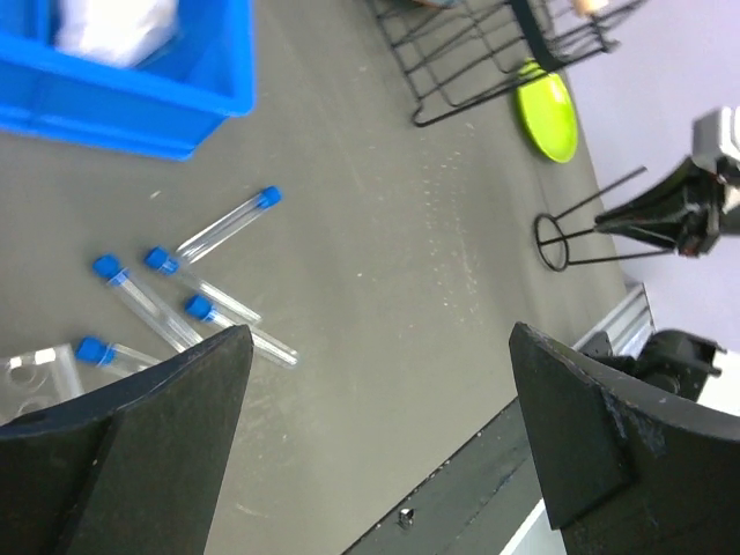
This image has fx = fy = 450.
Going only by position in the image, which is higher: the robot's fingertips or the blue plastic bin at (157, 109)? The blue plastic bin at (157, 109) is higher in the image.
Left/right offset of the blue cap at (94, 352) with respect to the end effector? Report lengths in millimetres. Roughly 154 mm left.
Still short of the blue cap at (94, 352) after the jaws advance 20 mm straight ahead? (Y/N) Y
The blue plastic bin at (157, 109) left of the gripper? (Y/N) Y
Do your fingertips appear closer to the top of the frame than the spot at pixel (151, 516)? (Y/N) Y.
